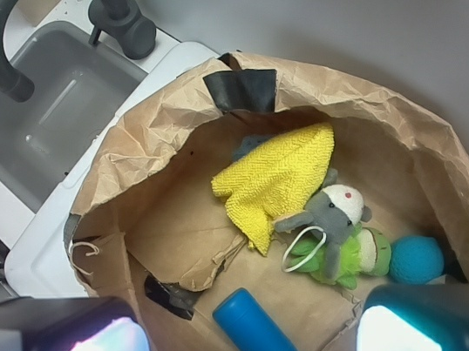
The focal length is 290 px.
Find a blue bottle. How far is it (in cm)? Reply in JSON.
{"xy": [264, 344], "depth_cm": 20.4}
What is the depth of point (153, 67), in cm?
28.3
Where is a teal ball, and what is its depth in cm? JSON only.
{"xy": [416, 259], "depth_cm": 20.4}
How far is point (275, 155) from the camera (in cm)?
19.5
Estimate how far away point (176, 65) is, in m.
0.279
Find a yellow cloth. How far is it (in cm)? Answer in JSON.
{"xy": [276, 179], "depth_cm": 19.3}
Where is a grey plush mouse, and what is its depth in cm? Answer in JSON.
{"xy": [333, 213], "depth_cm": 19.1}
